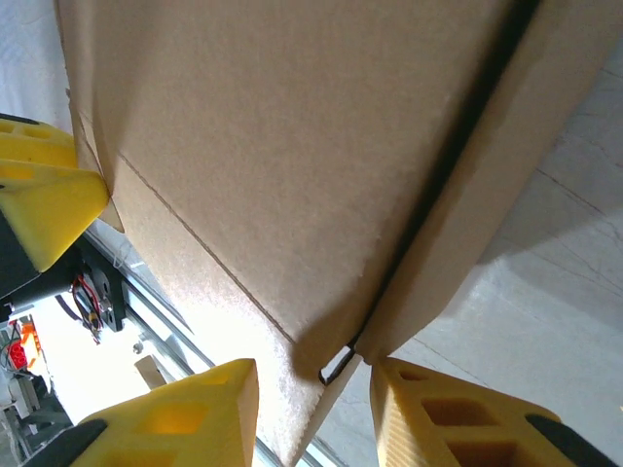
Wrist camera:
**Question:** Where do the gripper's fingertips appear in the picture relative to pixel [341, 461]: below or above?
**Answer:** Above

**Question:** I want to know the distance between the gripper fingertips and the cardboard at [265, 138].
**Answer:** Approx. 2.3 in

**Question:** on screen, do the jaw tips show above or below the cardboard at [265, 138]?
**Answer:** Below

